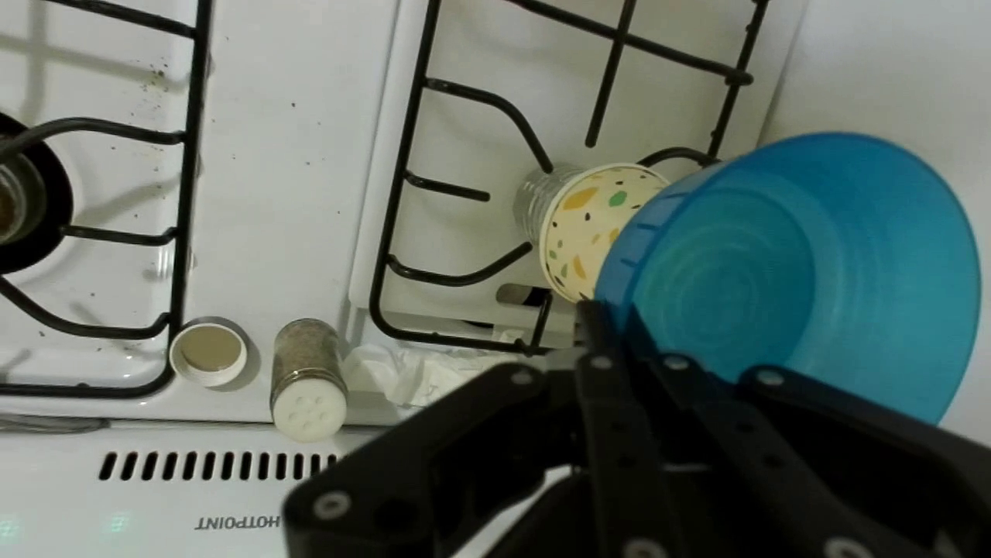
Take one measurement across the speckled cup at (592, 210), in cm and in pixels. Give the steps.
Real span: about 7.5 cm
Endpoints: (546, 278), (624, 164)
Span in pixels = sqrt((624 - 546)^2 + (278 - 164)^2) = 138 px
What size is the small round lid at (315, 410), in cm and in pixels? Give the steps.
Real span: about 3.9 cm
Endpoints: (272, 410), (345, 410)
Span in pixels = 345 - 272 = 73 px
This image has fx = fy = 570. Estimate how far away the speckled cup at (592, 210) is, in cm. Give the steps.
Depth = focal length * real span / span in pixels = 570 * 7.5 / 138 = 31.0 cm
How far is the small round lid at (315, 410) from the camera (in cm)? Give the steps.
Depth = focal length * real span / span in pixels = 570 * 3.9 / 73 = 30.5 cm
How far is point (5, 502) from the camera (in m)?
0.310
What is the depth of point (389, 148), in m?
0.363
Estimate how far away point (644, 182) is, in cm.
28.6
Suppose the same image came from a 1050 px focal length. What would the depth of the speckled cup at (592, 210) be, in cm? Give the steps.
Depth = focal length * real span / span in pixels = 1050 * 7.5 / 138 = 57.1 cm
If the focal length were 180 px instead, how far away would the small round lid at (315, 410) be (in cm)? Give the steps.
Depth = focal length * real span / span in pixels = 180 * 3.9 / 73 = 9.6 cm
